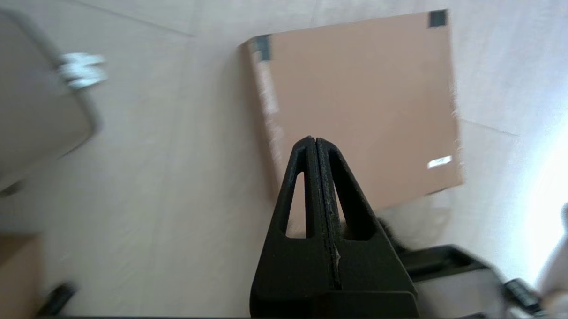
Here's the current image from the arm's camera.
Is it pixel (95, 201) or pixel (472, 157) that's closer to the camera?

pixel (95, 201)

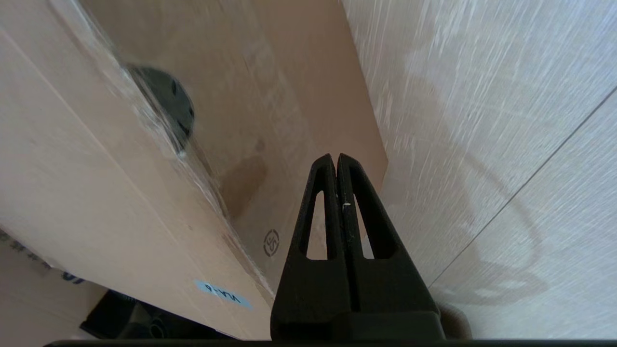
Is it pixel (372, 77) or pixel (565, 263) that's closer to the camera?

pixel (372, 77)

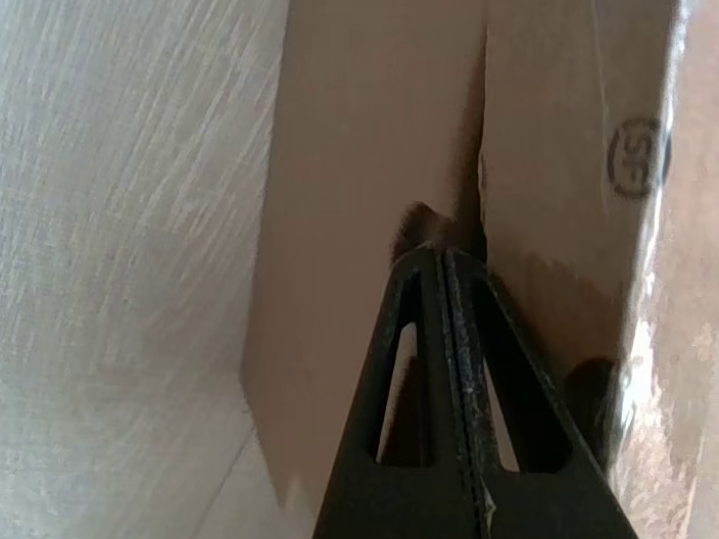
Is it pixel (95, 497) or pixel (39, 213) that's closer to the camera?

pixel (39, 213)

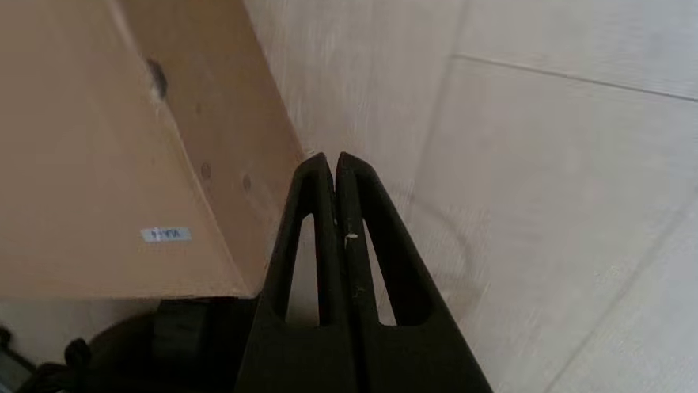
Is it pixel (184, 75) or pixel (519, 330) that's closer to the camera?

pixel (184, 75)

